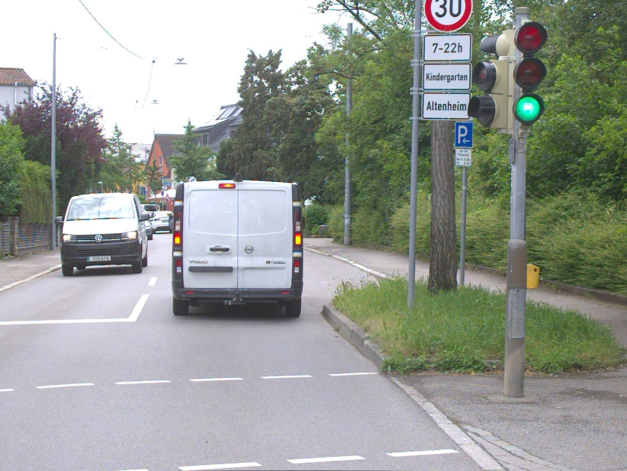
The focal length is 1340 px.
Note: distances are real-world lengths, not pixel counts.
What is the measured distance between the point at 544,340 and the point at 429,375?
134 centimetres

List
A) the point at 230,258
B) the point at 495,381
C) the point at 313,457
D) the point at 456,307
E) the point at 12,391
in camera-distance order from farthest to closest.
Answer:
the point at 230,258
the point at 456,307
the point at 495,381
the point at 12,391
the point at 313,457

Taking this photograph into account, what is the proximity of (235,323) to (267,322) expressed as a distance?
0.50 meters

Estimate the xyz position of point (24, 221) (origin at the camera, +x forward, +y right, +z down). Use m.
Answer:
(41.56, -8.98, -0.44)

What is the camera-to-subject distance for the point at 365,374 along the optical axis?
1318 cm

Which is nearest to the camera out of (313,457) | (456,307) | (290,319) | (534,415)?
(313,457)

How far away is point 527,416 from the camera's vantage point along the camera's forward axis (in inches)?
415

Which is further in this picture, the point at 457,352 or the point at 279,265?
the point at 279,265

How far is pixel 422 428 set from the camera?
9.92 meters

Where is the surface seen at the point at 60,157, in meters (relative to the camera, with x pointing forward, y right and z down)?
(55.19, -10.45, -3.20)

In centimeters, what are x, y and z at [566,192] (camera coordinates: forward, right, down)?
(2955, 555, -95)

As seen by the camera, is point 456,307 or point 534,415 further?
point 456,307

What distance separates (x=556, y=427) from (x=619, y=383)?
275 cm

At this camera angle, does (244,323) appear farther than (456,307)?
Yes

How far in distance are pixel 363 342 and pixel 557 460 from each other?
7.12m

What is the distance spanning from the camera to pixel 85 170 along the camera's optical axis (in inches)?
2195

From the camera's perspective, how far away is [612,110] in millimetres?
27667

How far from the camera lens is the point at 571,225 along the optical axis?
24.7 m

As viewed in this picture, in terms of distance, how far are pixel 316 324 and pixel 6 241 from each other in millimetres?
21571

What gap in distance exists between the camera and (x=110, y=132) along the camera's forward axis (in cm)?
5681

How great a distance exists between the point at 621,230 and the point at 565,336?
9042 mm

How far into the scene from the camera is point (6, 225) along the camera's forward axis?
38.5 meters

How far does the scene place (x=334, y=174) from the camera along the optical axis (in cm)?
7331
